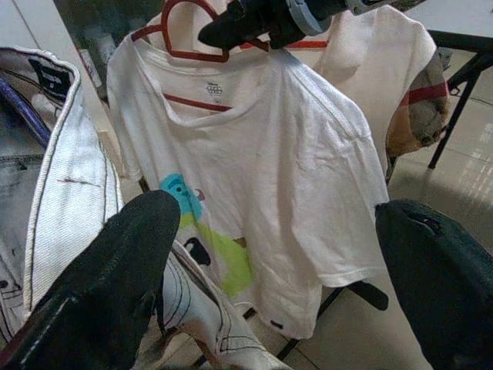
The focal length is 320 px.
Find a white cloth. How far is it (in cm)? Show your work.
Position in the image: (276, 175)
Edge pixels: (148, 44), (362, 277)
Apparent size = sqrt((362 - 148)^2 + (277 - 44)^2) = 316 px
Real size: about 37.9 cm
Depth = focal length * real size / apparent size = 320 * 37.9 / 316 = 38.4 cm
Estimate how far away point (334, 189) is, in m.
0.345
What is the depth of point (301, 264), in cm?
44.8
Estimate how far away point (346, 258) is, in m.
0.386
